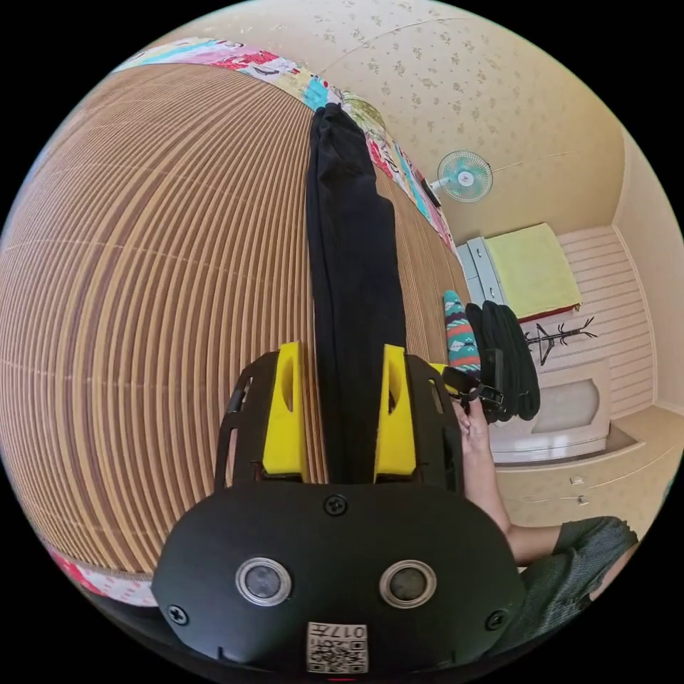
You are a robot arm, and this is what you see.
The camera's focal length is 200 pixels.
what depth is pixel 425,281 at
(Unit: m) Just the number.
0.602
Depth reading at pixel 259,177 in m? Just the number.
0.204
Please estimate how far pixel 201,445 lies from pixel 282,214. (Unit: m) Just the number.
0.281
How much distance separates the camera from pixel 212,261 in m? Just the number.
0.156
